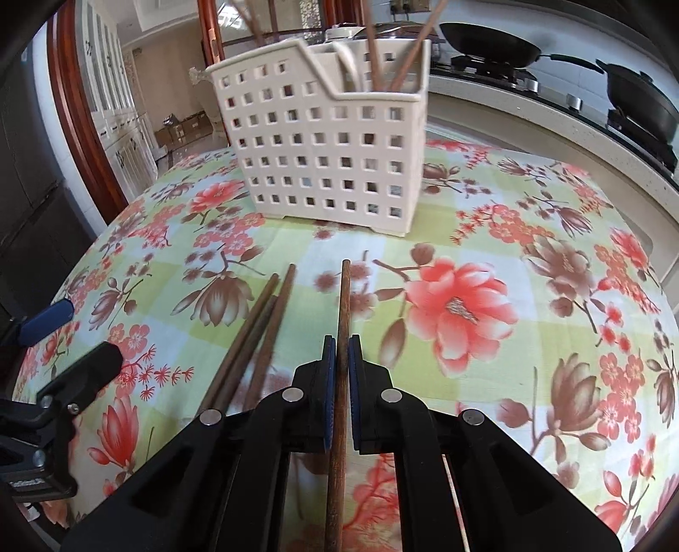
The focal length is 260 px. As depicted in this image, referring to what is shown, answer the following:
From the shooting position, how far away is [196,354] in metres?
0.15

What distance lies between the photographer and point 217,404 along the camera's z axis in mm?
123

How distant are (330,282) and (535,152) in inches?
18.24

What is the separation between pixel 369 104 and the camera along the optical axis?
0.412 feet

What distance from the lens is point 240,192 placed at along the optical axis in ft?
0.93

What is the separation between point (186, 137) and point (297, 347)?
5525 millimetres

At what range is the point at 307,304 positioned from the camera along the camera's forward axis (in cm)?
16.4

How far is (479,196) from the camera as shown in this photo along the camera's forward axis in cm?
23.1

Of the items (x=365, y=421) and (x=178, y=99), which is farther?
(x=178, y=99)

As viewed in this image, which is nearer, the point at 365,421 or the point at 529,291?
the point at 365,421

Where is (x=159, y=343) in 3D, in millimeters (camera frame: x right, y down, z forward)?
(-132, 45, 153)

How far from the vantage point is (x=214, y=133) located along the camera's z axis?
6.823ft

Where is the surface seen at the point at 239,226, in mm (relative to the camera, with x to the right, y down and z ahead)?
(-97, -51, 232)

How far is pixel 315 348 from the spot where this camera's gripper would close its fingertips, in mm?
21

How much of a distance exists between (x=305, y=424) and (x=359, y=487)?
0.06 m

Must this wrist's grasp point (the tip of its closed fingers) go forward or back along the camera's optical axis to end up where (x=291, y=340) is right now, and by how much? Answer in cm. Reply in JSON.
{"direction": "forward", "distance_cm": 1.9}

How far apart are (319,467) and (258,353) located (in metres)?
0.07

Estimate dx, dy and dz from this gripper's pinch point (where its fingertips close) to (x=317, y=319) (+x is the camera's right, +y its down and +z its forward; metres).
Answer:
(-0.015, -0.013, 0.027)

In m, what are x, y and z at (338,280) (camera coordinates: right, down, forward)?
(-0.002, 0.000, 0.175)

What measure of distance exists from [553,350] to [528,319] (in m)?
0.03

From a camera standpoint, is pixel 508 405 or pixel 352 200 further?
pixel 352 200

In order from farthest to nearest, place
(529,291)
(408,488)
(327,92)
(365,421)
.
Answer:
(529,291), (327,92), (365,421), (408,488)

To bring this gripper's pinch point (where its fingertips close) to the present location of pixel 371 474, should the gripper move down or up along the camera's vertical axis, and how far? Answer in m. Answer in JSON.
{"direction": "down", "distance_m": 0.052}

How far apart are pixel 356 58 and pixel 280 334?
21.4 cm

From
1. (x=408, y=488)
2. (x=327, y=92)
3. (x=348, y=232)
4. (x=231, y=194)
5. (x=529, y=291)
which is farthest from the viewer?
(x=231, y=194)

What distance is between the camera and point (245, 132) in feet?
0.54

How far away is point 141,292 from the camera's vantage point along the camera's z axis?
189mm
